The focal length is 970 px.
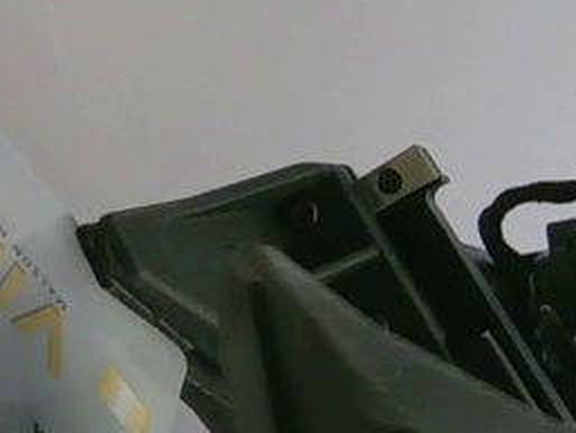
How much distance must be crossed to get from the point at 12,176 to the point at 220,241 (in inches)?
2.02

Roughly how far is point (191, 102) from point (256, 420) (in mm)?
606

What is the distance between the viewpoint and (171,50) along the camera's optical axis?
0.723 m

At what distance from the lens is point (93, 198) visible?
737 millimetres

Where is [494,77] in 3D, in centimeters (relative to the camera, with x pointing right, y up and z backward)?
(14.6, 10.4, -74.6)

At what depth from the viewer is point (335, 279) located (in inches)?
9.03

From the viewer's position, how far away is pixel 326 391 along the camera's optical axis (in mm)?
103

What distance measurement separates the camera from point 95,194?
73.6 centimetres

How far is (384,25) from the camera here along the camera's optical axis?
2.405 feet

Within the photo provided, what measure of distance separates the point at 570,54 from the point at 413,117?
0.392 feet

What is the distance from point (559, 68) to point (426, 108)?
0.098 meters

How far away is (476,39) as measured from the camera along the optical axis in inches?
29.14

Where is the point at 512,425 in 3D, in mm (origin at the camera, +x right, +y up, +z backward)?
(17, -17, -87)

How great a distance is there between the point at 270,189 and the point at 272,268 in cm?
8.3

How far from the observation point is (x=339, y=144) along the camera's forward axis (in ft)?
2.443

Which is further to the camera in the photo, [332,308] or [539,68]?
[539,68]

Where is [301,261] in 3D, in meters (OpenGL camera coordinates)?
(0.002, -0.010, -0.231)

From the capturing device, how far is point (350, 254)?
0.755ft

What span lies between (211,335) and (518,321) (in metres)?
0.146
